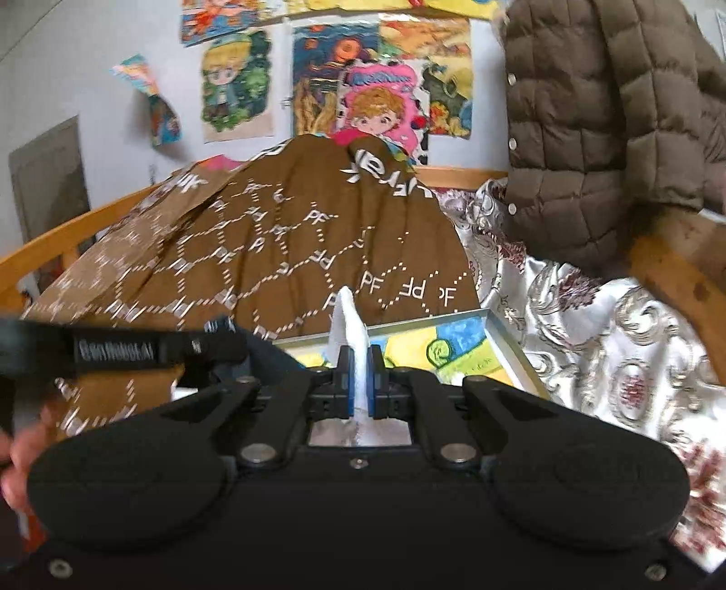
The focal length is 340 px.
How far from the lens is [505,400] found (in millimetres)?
81

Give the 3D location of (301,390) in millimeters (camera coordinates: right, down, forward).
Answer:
(-18, 26, 89)

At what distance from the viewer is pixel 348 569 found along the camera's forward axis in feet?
0.112

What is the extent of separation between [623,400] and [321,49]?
1109mm

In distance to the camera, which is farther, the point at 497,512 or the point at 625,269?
the point at 625,269

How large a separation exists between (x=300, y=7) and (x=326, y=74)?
265 mm

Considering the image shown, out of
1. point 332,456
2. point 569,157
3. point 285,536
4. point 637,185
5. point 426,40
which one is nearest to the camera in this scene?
point 285,536

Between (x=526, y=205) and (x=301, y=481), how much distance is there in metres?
0.690

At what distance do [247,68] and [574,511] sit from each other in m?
1.166

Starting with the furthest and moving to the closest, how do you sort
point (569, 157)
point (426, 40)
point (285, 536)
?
point (426, 40), point (569, 157), point (285, 536)

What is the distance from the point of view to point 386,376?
0.110 metres

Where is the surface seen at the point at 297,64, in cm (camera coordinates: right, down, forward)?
(-21.1, -69.7, 83.7)

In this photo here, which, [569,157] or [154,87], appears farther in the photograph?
[154,87]

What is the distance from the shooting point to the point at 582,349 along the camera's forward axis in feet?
1.431

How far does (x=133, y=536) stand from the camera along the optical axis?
0.031 meters

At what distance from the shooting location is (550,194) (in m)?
0.567

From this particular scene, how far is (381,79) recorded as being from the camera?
0.855 m

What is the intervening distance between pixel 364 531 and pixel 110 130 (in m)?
1.457

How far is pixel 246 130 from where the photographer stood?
3.030ft

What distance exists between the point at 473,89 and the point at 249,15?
755 mm

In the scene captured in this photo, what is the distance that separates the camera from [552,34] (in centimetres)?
44.7

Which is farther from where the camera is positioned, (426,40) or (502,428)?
(426,40)

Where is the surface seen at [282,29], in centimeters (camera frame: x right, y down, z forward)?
(-26.2, -81.9, 78.5)
